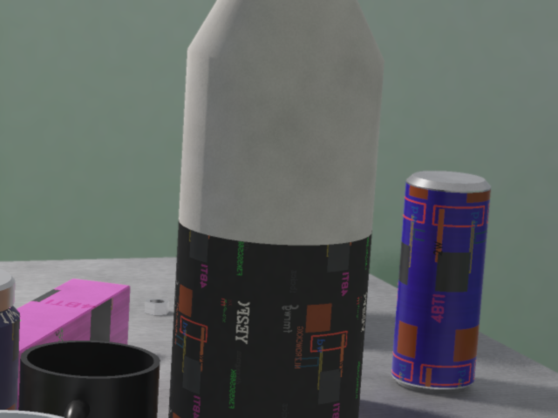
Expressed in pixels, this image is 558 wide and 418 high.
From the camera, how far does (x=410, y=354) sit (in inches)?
42.86

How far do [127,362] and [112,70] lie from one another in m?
2.753

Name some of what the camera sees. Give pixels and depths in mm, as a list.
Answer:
- can (440, 281): 1074 mm

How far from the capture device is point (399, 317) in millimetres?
1095

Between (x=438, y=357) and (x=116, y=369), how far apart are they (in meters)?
0.282

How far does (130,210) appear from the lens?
3.638 m

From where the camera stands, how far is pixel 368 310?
1.295 meters

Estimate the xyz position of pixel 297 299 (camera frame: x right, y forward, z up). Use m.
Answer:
(0.008, 0.755, -0.039)

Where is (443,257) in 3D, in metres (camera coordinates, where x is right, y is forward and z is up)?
(0.101, 1.071, -0.030)

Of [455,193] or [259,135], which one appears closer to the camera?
[259,135]

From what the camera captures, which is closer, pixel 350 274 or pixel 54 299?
pixel 350 274

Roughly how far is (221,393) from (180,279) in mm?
55

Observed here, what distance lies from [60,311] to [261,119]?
35.9cm

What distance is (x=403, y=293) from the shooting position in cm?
109.0

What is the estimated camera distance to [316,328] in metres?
0.761

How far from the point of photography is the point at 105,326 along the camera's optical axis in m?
1.102

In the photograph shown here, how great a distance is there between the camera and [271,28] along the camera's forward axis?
74.0cm

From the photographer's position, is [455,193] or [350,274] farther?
[455,193]
